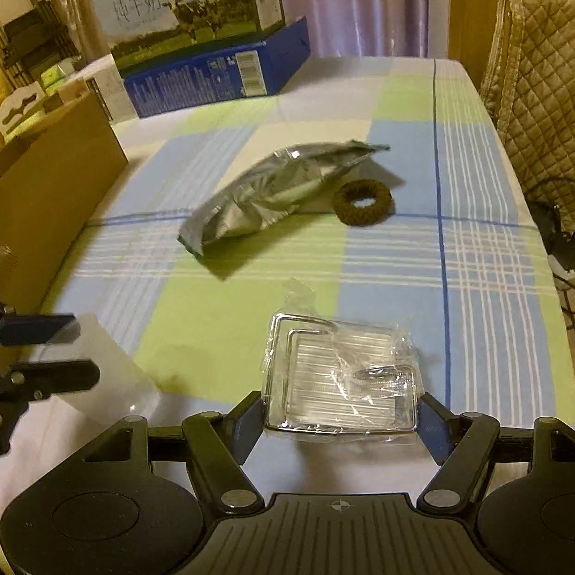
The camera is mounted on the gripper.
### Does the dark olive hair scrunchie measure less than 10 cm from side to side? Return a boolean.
True

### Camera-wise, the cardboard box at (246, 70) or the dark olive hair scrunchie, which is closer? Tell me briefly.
the dark olive hair scrunchie

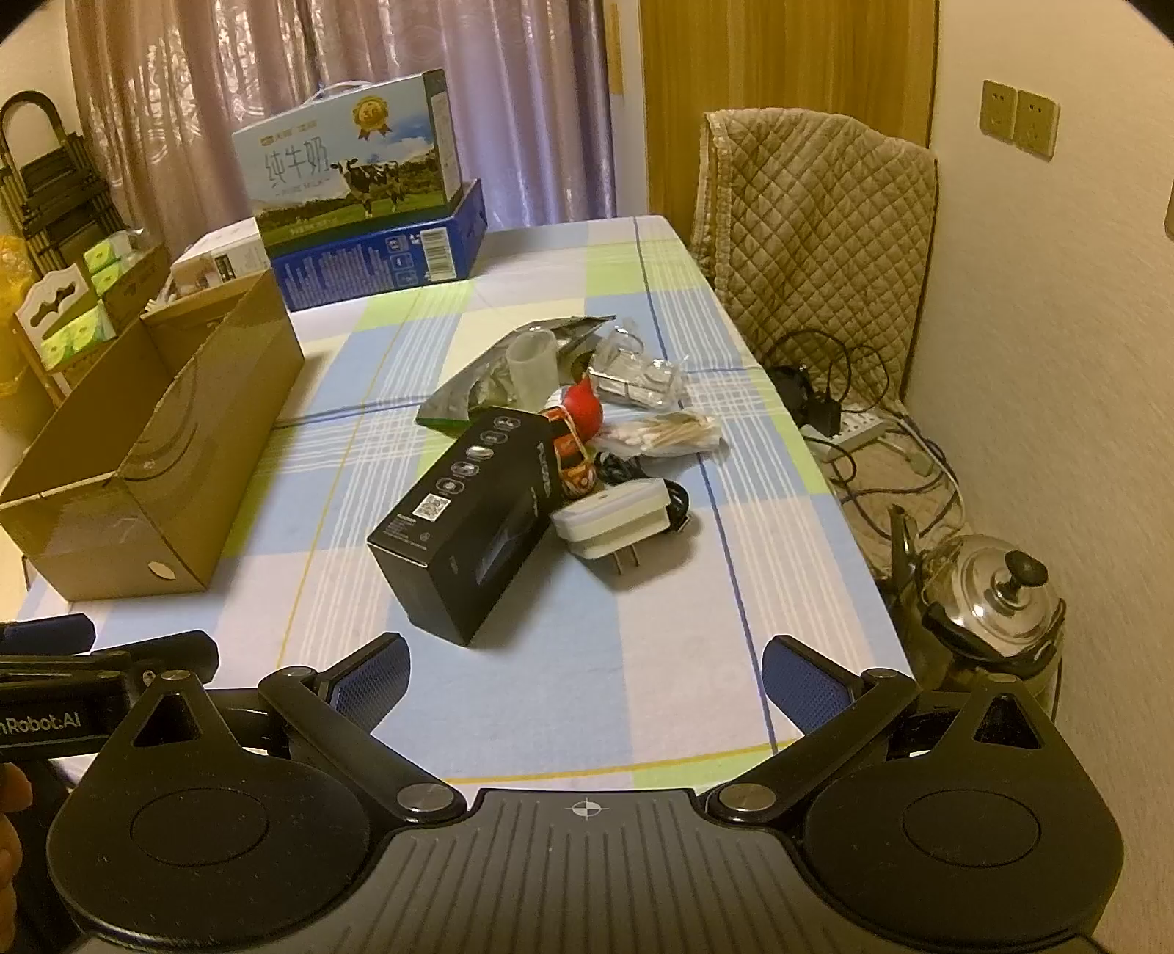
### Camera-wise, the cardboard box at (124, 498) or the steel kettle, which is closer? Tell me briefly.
the cardboard box

